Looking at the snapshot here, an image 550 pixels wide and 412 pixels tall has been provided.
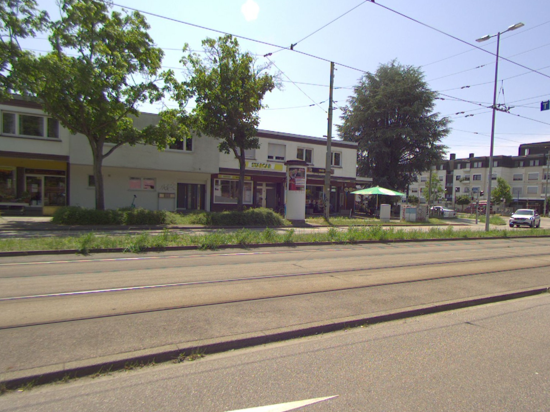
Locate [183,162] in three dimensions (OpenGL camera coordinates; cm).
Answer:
(-680, 311, -2790)

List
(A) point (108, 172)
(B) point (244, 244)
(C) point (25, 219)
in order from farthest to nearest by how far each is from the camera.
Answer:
1. (A) point (108, 172)
2. (C) point (25, 219)
3. (B) point (244, 244)

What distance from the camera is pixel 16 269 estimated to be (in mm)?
7251

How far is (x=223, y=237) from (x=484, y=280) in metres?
7.26

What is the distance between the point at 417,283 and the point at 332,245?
17.8 feet

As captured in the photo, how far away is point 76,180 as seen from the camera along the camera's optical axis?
86.6 ft

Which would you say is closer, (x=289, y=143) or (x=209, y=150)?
(x=209, y=150)

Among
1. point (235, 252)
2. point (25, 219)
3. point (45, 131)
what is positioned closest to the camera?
point (235, 252)

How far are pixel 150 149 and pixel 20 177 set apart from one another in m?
8.34

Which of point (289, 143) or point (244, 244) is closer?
point (244, 244)

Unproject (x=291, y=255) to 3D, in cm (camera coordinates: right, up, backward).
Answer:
(45, -129, -999)

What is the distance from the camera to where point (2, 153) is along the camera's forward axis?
23.5 m

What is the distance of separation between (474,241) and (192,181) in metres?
22.1

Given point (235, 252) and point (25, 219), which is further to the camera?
point (25, 219)

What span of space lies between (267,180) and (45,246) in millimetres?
26149

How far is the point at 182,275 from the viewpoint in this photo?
7038 mm

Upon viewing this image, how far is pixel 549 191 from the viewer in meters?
68.9

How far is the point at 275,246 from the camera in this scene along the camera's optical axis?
11.4m

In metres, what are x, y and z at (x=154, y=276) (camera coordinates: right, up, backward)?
(-2.23, -1.26, -6.91)

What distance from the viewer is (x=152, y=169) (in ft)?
94.4

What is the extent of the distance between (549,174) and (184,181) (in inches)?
3024

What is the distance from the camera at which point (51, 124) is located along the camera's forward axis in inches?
967

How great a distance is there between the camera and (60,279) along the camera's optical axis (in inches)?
253
